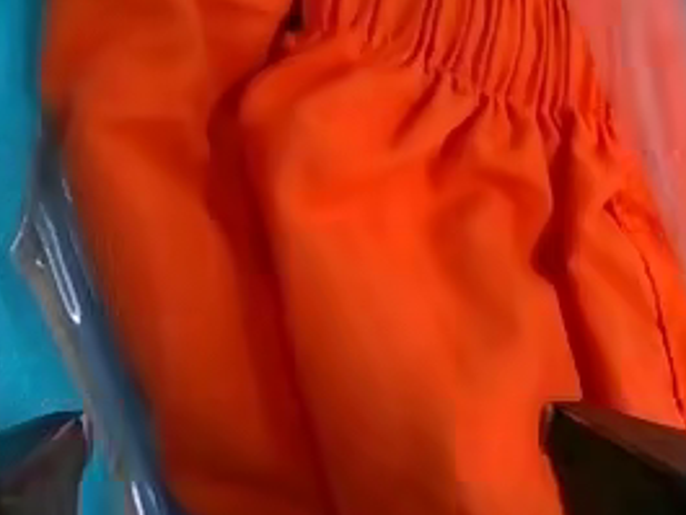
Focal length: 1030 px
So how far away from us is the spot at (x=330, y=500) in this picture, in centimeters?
11.5
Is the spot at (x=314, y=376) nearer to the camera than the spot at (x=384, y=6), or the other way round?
spot at (x=314, y=376)
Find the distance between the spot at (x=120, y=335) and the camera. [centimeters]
11.7
